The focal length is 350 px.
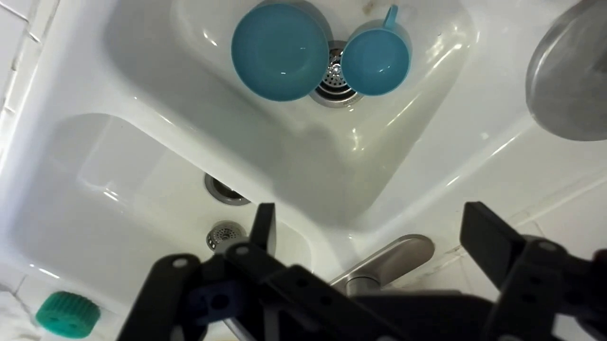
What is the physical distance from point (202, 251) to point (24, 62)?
1.788 ft

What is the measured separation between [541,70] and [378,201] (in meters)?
0.276

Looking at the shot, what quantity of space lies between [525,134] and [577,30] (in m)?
0.119

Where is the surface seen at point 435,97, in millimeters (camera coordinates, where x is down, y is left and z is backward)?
(-121, -206, -556)

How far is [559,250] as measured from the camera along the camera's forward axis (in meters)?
0.114

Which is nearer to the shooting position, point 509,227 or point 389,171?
point 509,227

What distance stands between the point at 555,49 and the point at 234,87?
16.69 inches

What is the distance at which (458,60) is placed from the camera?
0.532 m

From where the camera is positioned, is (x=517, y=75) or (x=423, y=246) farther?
(x=423, y=246)

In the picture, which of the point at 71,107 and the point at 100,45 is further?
the point at 71,107

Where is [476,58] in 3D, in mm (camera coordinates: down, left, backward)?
(-170, -252, -514)

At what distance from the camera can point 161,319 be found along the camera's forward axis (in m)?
0.085

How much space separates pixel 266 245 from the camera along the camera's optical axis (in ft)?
0.413

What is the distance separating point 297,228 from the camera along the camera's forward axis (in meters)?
0.539

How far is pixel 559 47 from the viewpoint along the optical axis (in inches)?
12.47

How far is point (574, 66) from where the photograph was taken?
0.325 meters

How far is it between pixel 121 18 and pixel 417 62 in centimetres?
41.4

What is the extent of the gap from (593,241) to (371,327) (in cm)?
44.6

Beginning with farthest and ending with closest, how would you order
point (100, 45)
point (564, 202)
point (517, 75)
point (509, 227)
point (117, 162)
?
1. point (117, 162)
2. point (564, 202)
3. point (517, 75)
4. point (100, 45)
5. point (509, 227)

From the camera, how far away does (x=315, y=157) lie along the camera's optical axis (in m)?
0.627

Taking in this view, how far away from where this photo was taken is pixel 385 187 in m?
0.544

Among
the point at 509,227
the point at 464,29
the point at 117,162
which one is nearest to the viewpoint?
the point at 509,227

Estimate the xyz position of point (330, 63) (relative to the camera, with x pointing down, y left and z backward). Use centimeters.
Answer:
(-17.2, -3.9, -54.4)
